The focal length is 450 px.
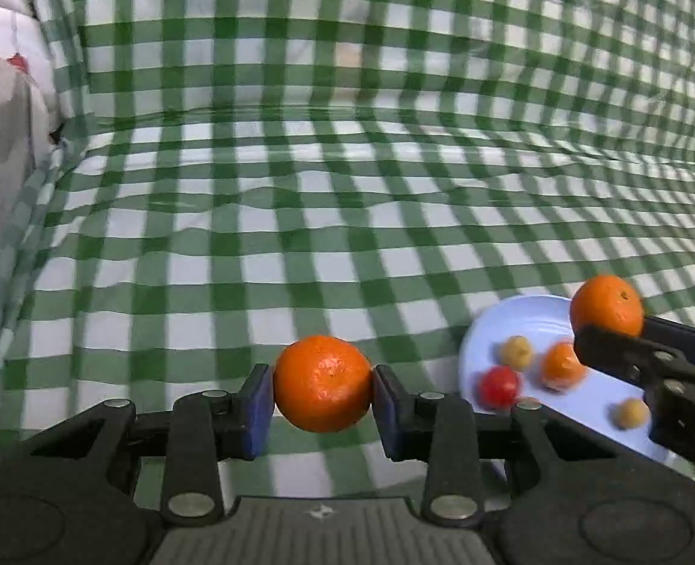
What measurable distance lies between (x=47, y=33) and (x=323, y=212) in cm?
36.3

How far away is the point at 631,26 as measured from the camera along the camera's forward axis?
0.555m

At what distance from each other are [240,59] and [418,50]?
0.756 feet

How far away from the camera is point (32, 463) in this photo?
0.059 meters

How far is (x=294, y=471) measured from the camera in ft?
0.827

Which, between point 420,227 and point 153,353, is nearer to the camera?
point 153,353

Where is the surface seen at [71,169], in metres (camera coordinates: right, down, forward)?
(-0.297, -0.120, 0.403)

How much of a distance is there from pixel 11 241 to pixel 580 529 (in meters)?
0.393

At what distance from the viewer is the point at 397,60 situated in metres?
0.528

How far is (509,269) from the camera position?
16.22 inches

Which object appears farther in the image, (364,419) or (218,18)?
(218,18)

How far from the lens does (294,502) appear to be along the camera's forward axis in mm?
62

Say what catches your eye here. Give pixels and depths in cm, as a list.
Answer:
- red fruit (498, 387): 29.5 cm
- green checked cloth (337, 226): 41.2 cm
- mandarin (323, 376): 13.6 cm
- pale blue plate (487, 341): 33.5 cm
- small orange fruit (564, 365): 30.3 cm

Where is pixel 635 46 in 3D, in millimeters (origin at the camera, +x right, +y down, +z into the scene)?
(510, -401, 576)

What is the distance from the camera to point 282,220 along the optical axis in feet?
1.324

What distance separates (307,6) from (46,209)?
368 mm

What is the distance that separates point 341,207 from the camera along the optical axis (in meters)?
0.431

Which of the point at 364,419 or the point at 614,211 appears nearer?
the point at 364,419
